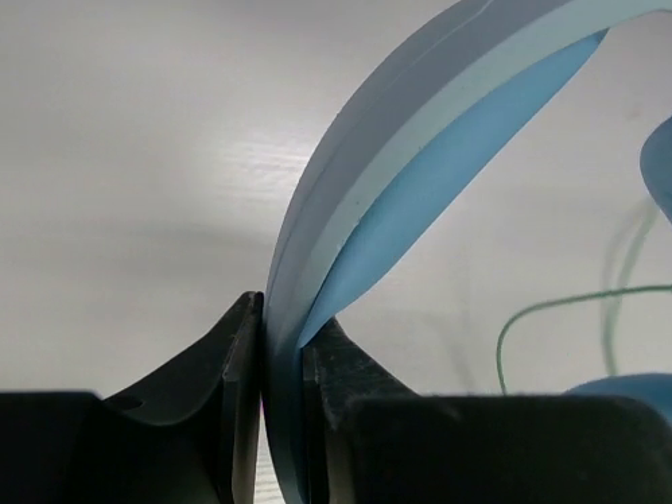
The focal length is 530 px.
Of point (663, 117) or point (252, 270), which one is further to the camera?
point (663, 117)

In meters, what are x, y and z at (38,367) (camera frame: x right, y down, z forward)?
(-0.177, 0.069, 0.302)

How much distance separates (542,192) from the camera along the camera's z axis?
43.9cm

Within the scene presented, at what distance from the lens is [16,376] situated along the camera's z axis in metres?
0.298

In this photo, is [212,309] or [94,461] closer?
[94,461]

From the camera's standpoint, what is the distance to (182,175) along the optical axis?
1.091 ft

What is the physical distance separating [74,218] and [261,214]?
0.117m

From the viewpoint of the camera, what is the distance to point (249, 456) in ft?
0.361

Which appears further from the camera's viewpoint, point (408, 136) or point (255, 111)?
point (255, 111)

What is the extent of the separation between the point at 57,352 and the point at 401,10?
0.334 meters

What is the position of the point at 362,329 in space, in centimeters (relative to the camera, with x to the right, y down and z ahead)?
(1.9, 5.5, 38.1)

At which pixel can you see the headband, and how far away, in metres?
(434, 143), 0.099 metres

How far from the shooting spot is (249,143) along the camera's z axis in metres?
0.349

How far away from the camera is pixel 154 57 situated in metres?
0.325

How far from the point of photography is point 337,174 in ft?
0.333

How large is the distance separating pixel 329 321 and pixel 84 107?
0.267m

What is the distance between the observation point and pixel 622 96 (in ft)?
1.545
